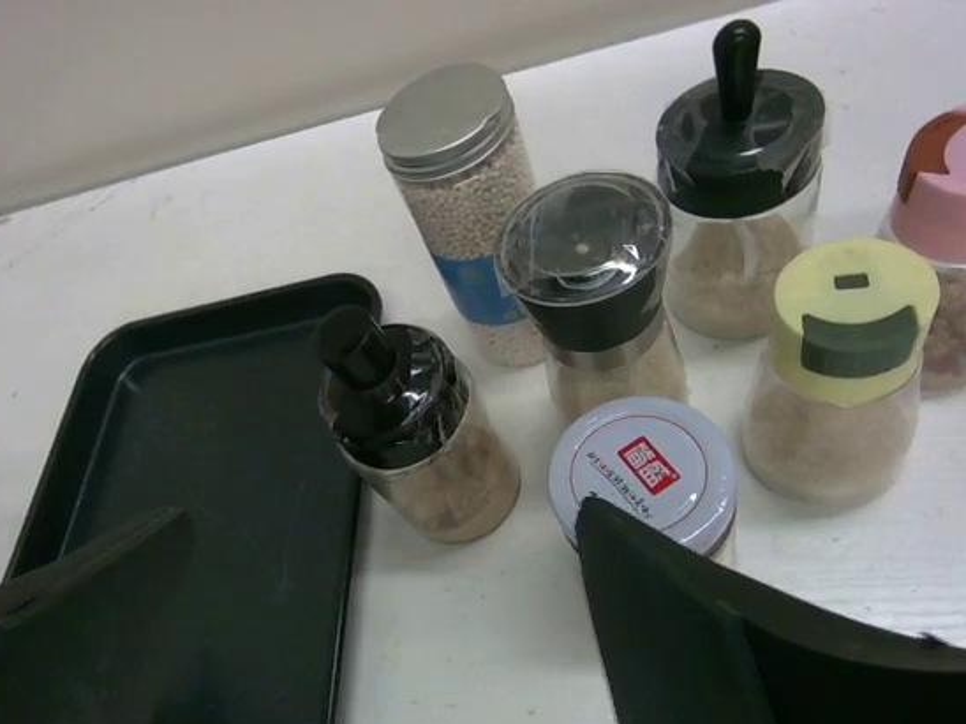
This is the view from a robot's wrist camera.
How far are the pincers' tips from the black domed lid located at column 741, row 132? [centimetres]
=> Something like 22.5cm.
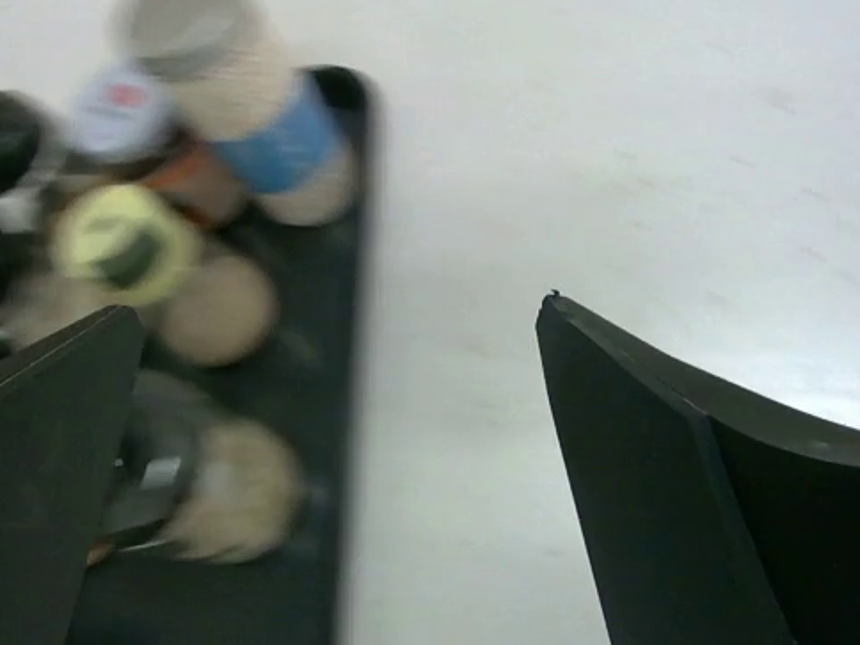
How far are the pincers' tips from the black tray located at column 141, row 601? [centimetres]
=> Something like 25.8cm.
